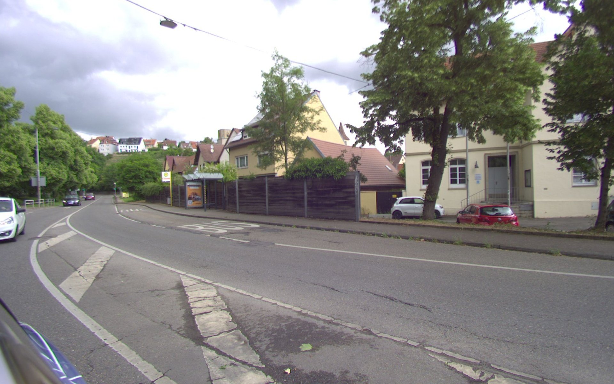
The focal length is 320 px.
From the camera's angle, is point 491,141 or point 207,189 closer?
point 491,141

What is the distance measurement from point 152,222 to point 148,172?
1353 inches

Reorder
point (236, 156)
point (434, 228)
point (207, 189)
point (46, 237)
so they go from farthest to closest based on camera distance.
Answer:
1. point (236, 156)
2. point (207, 189)
3. point (46, 237)
4. point (434, 228)

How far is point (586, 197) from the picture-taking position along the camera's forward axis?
18736mm

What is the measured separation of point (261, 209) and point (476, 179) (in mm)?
15838

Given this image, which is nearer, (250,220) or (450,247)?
(450,247)

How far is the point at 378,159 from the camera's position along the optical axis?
122 feet

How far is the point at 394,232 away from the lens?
1015 cm

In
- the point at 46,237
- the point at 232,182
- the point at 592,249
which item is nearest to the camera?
the point at 592,249

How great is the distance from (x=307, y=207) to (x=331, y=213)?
1.54m

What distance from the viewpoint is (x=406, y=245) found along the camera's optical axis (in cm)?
841

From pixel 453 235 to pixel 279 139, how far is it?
11.3 m

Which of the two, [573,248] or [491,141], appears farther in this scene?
[491,141]

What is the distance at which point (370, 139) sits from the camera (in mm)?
14718

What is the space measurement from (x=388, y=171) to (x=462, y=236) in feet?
91.4

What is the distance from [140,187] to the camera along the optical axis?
48040mm

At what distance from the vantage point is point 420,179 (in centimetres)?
2448

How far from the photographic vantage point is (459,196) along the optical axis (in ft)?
77.0

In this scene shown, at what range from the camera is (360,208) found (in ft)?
43.4

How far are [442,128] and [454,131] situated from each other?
1841 millimetres

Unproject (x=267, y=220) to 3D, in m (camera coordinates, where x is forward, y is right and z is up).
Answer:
(15.14, -1.64, -1.38)

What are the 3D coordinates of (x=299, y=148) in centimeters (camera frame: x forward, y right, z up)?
(1731, -14, 222)

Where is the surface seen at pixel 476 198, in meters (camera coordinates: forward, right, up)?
(23.01, 12.59, -0.53)
